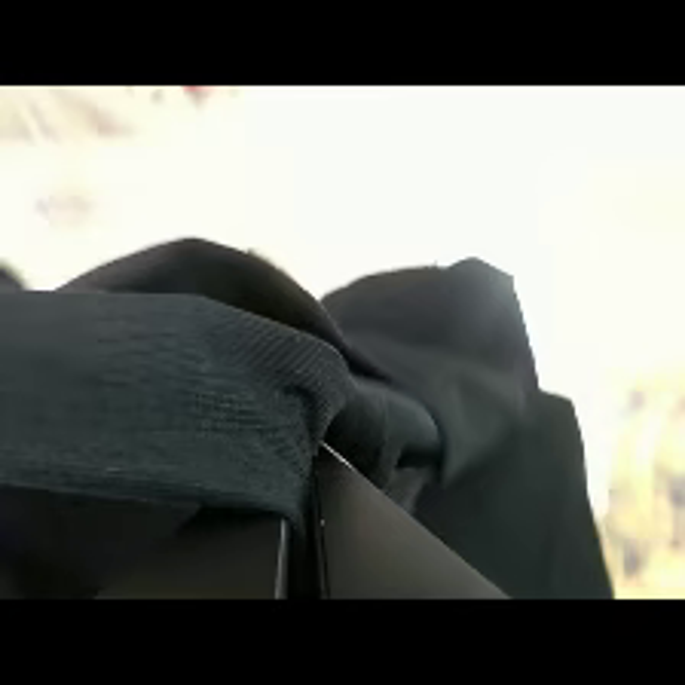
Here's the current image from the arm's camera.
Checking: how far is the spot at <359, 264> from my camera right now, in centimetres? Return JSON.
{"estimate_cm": 61}
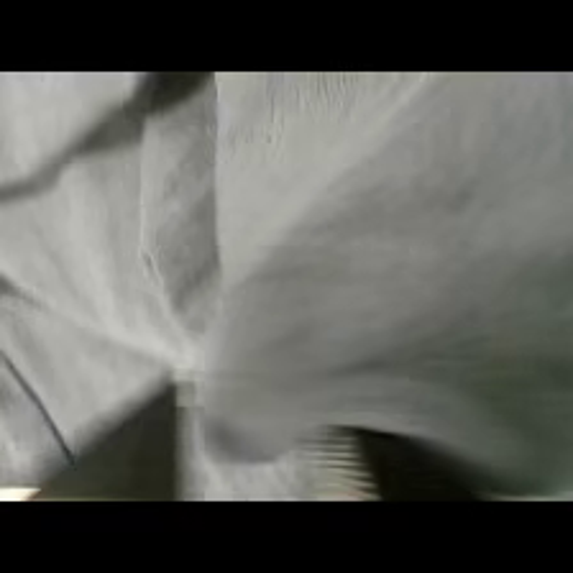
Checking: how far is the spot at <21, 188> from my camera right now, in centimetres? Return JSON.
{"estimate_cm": 27}
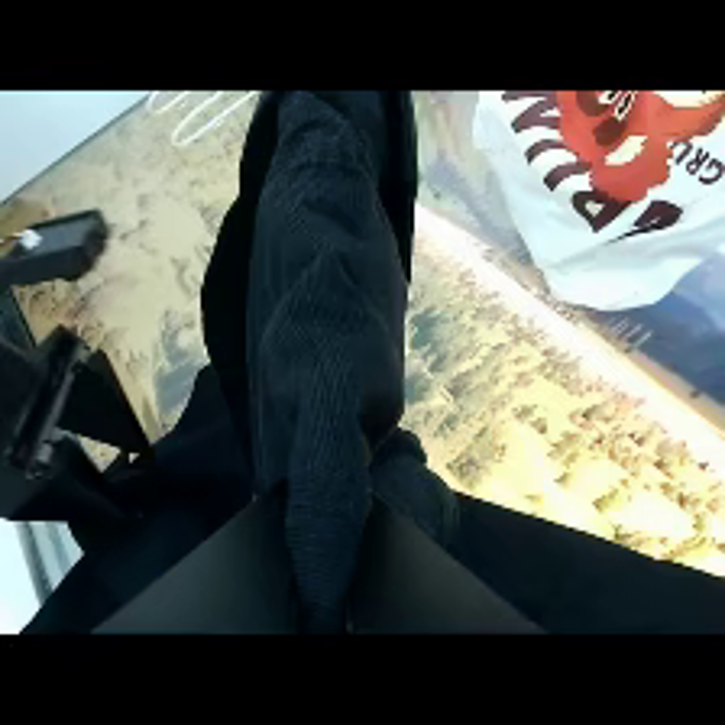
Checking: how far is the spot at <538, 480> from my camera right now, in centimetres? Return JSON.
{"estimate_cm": 48}
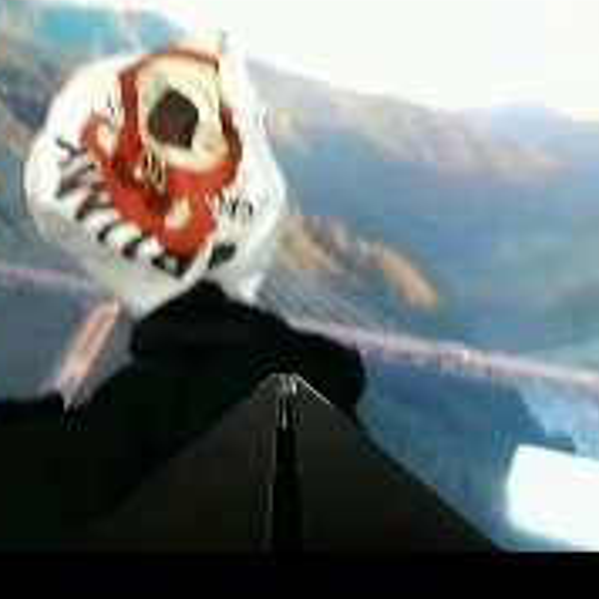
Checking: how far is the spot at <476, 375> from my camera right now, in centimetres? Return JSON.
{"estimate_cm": 55}
